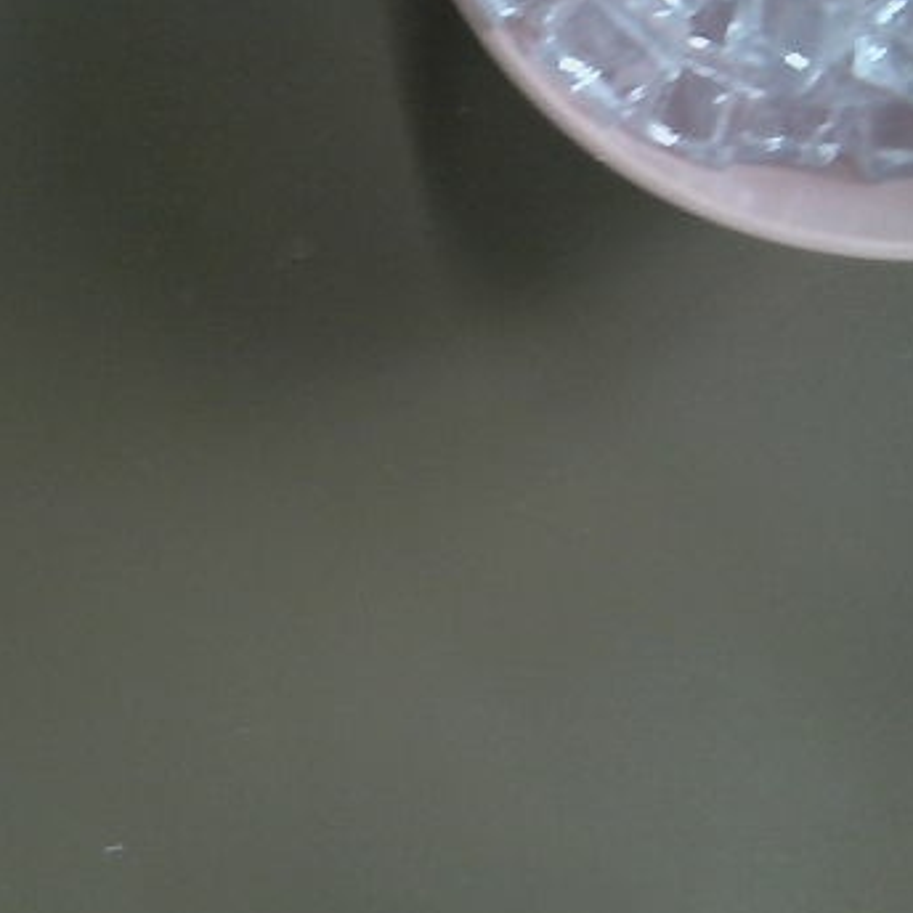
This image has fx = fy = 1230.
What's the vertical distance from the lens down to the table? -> 33.6 cm.
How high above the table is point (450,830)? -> 0.0 cm.
